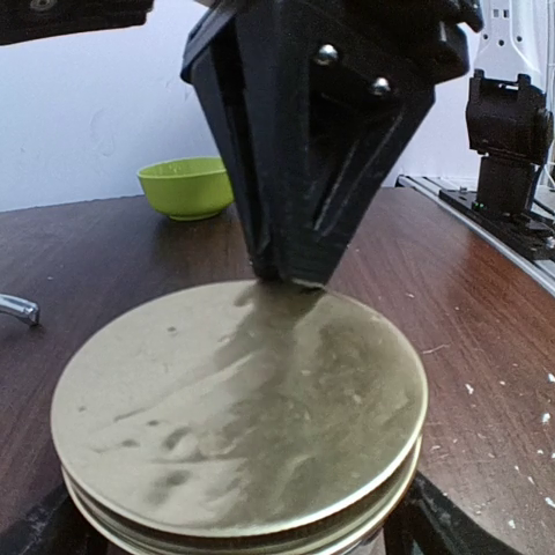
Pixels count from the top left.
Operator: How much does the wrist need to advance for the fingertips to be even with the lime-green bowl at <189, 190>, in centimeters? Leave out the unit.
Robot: 30.2
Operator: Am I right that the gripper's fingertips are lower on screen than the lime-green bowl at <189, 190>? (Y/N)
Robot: Y
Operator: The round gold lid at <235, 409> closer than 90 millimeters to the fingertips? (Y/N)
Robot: Y
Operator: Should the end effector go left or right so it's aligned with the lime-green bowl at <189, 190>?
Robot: left
